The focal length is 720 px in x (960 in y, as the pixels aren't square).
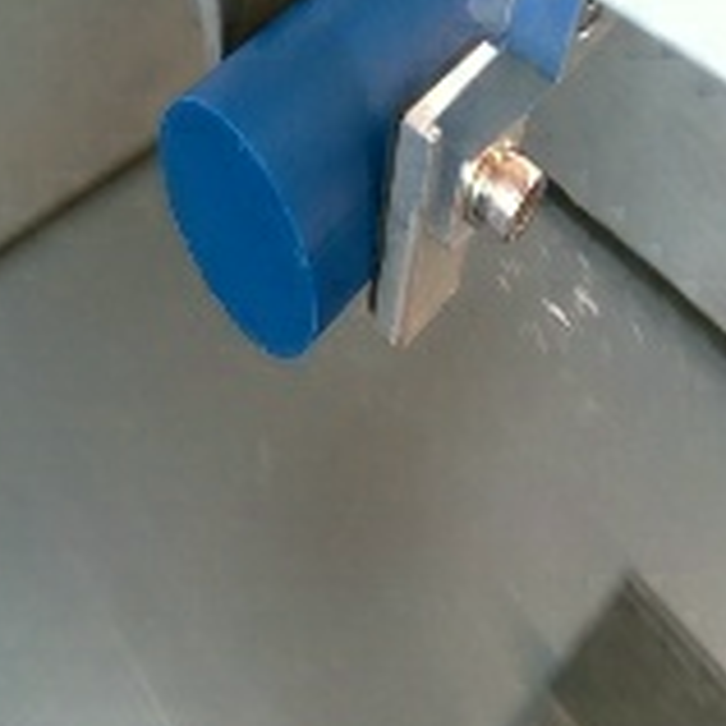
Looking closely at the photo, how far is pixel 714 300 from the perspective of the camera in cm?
32.5

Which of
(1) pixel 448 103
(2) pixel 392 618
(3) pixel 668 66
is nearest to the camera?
(1) pixel 448 103

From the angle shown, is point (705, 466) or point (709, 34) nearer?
point (709, 34)

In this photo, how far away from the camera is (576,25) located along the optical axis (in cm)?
10.2

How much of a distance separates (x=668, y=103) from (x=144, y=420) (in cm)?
25.0

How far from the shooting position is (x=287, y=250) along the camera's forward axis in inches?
4.77

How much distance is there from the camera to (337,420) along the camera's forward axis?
0.954 feet

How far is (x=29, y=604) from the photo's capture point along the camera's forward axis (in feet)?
0.79

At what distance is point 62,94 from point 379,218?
239 mm

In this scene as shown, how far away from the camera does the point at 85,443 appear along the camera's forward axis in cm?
27.2

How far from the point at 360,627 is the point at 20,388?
0.15 m

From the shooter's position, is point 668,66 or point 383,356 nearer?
point 383,356

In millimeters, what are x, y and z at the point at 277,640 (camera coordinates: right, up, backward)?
(-30, -72, -249)

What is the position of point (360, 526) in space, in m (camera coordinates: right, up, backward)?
(-0.001, -0.046, -0.272)

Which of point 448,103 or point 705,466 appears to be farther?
point 705,466

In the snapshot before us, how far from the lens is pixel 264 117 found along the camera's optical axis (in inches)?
4.66

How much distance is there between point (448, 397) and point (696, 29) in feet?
0.77

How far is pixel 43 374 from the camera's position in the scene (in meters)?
0.28

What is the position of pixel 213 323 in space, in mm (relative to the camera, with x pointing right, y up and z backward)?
(-64, 13, -305)

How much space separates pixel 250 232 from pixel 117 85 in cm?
23.5

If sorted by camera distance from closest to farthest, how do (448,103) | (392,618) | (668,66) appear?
(448,103) → (392,618) → (668,66)

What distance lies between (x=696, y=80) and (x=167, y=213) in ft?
0.78

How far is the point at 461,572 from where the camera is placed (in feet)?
0.88
